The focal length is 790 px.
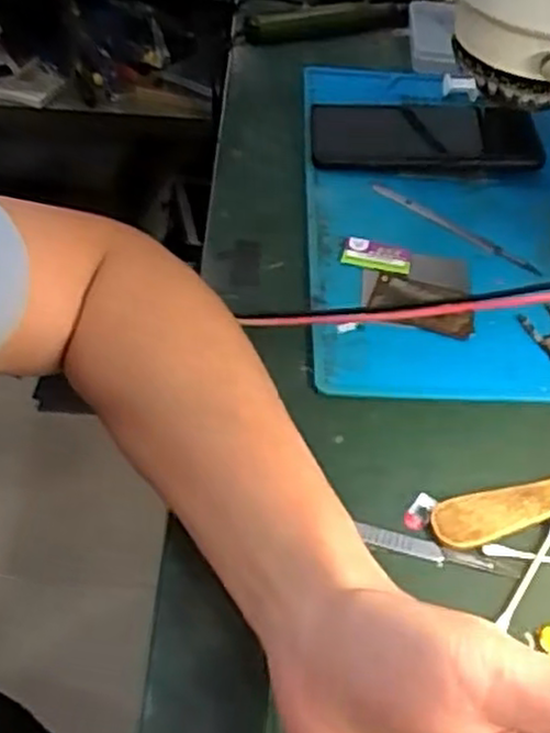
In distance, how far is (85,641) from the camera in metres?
1.115

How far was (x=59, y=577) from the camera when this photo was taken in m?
1.191

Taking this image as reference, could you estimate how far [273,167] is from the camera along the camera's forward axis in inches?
21.99

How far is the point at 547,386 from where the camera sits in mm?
427

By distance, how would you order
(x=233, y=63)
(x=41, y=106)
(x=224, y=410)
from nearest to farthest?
(x=224, y=410) → (x=233, y=63) → (x=41, y=106)

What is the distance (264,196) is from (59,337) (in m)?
0.213

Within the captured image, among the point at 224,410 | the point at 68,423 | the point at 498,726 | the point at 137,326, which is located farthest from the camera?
the point at 68,423

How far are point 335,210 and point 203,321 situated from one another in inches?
7.92

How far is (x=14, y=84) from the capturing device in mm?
1006

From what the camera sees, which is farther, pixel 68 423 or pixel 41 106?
pixel 68 423

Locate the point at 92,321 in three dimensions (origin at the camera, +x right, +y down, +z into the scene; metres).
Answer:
(-0.084, -0.021, 0.371)

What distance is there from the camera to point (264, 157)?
562 mm

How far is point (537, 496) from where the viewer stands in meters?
0.377

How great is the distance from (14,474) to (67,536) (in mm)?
134

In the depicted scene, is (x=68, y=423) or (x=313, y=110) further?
(x=68, y=423)

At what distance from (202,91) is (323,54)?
13.58 inches

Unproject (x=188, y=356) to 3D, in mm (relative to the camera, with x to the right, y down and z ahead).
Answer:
(-38, -5, 349)

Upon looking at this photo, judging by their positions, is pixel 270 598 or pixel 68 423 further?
pixel 68 423

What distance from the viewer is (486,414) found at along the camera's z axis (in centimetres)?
41.6

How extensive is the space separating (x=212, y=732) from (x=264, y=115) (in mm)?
438

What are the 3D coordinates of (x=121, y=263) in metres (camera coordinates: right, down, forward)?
(-0.074, -0.050, 0.381)

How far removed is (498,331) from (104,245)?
0.748 ft

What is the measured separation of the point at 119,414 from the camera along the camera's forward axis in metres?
0.367
